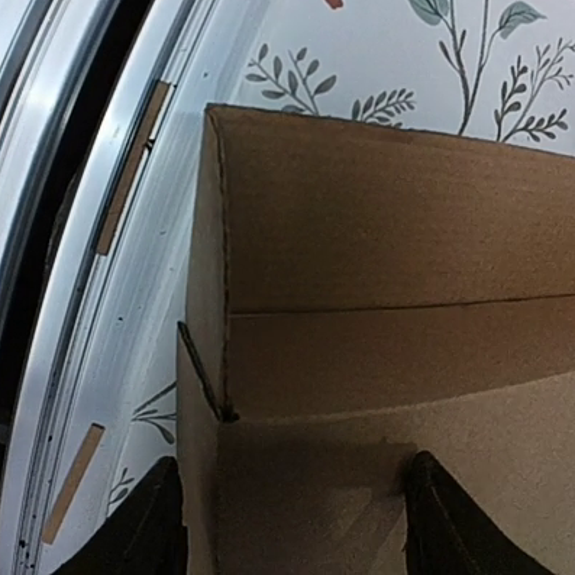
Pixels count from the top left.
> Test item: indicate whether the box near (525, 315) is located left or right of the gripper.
right
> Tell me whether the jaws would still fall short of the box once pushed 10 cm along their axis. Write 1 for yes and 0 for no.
0
